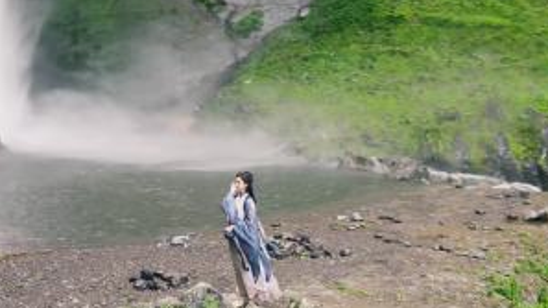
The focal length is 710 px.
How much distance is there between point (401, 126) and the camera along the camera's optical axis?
35.1 meters

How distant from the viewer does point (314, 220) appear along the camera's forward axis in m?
22.5

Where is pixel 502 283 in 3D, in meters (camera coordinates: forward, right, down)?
(17.38, 5.61, 3.18)

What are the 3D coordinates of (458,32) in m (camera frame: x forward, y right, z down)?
(43.54, 11.24, -7.41)

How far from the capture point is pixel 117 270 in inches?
636

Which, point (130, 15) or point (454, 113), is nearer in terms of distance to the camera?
point (454, 113)

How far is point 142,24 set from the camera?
172ft

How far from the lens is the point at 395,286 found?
16.9 meters

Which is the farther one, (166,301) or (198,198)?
(198,198)

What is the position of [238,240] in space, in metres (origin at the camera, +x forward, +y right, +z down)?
(12.47, -0.62, 1.54)

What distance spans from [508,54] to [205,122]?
1767cm

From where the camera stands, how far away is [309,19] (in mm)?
50832

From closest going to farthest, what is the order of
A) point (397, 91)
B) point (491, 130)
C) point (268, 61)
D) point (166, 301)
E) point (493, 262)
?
1. point (166, 301)
2. point (493, 262)
3. point (491, 130)
4. point (397, 91)
5. point (268, 61)

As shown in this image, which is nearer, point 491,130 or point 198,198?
point 198,198

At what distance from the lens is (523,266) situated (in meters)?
18.5

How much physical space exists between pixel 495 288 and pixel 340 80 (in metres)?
26.0

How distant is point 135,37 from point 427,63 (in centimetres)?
2170

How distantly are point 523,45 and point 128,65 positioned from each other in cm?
2608

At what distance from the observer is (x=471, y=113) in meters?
34.4

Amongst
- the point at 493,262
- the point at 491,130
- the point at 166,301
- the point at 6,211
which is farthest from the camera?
the point at 491,130

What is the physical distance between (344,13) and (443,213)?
2826cm

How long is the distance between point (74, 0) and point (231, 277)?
42.7 m

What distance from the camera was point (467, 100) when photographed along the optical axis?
35.9m
